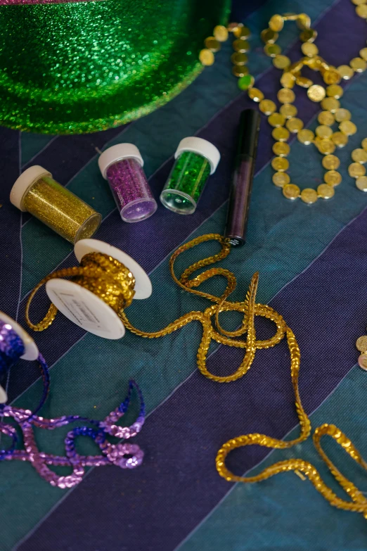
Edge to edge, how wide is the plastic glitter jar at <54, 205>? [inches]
1.0in
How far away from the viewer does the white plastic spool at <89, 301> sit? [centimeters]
45.0cm
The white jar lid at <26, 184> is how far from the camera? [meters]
0.508m
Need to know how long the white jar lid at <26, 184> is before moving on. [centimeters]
2.9cm
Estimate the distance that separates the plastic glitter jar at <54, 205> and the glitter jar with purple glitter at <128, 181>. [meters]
0.049m
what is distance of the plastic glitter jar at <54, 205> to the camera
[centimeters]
50.6cm
